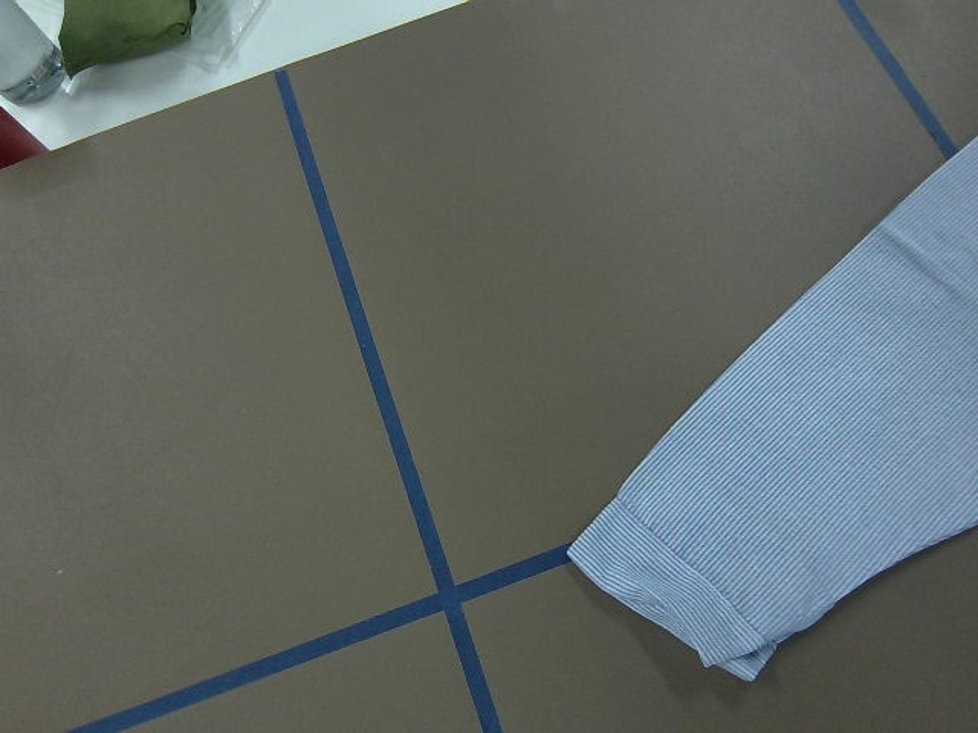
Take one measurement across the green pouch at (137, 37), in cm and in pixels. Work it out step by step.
Physical size ≈ 11.1 cm
Edges: (60, 37), (187, 37)
Apparent size = 187 − 60 = 127 px
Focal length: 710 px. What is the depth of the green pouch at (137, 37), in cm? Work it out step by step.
Distance from the camera = focal length × physical size / apparent size = 710 × 11.1 / 127 = 62.1 cm
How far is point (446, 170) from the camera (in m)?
0.487
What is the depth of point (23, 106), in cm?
64.5
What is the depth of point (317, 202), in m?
0.488
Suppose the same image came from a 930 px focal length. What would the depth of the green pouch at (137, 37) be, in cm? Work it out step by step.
Distance from the camera = focal length × physical size / apparent size = 930 × 11.1 / 127 = 81.3 cm
